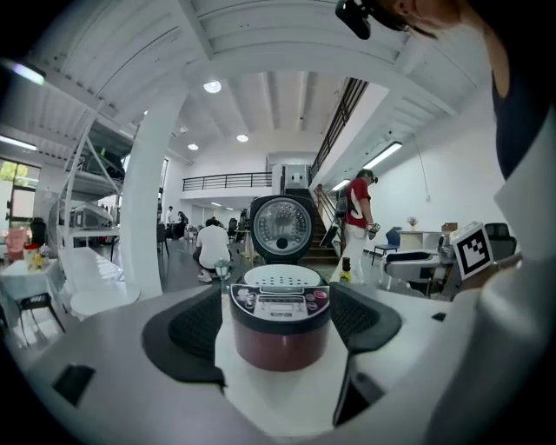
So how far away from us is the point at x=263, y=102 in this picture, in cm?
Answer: 429 centimetres
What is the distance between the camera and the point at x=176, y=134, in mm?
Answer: 4397 millimetres
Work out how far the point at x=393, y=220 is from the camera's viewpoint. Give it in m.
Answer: 2.43 metres
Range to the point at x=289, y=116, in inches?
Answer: 205 inches
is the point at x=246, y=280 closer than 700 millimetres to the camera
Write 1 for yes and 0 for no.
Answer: 1
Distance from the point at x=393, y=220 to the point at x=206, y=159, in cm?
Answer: 824 centimetres
